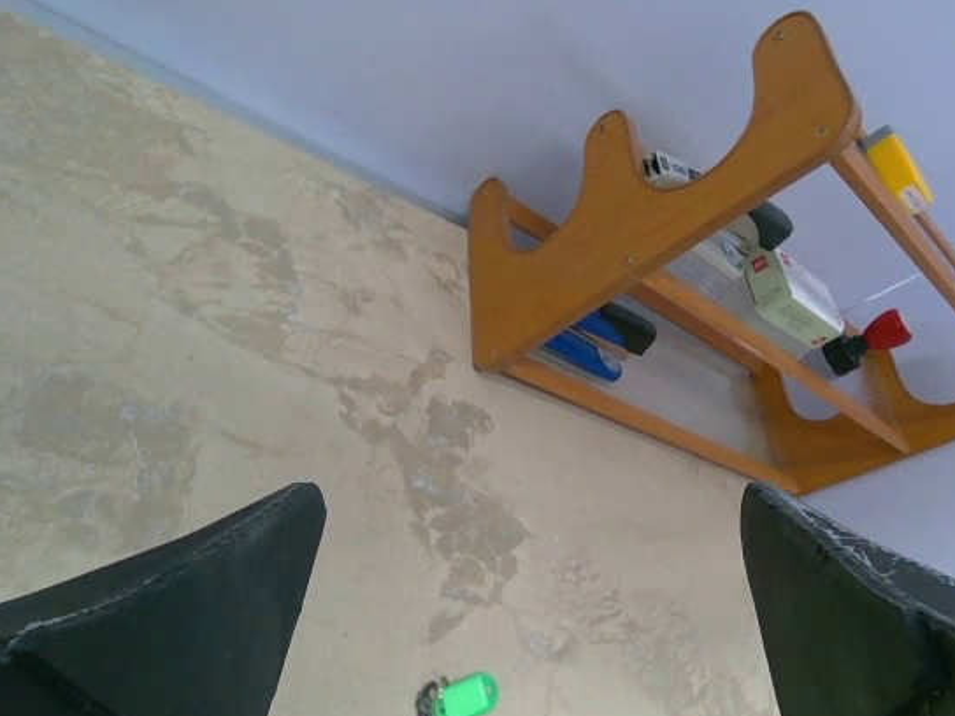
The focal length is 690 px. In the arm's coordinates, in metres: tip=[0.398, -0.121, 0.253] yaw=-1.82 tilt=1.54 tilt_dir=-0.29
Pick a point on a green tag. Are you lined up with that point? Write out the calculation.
Green tag: at (471, 697)
Going straight down, the gripper lands at: (138, 708)
Gap right in the picture ~ 0.170 m
Gap up in the picture ~ 0.035 m
Picture right, in the arm's axes = (cos(yaw), sin(yaw)) = (cos(-1.82), sin(-1.82)) = (-0.247, -0.969)
Picture up, in the arm's axes = (-sin(yaw), cos(yaw)) = (0.969, -0.247)
Move = gap right * picture right + gap up * picture up = 0.170 * (-0.247, -0.969) + 0.035 * (0.969, -0.247) = (-0.008, -0.173) m
Target = tip + move = (0.398, -0.121) + (-0.008, -0.173) = (0.390, -0.294) m
Distance to move = sqrt((-0.008)**2 + (-0.173)**2) = 0.173 m
Lined up (within 0.02 m)? 0.173 >= 0.02, so no
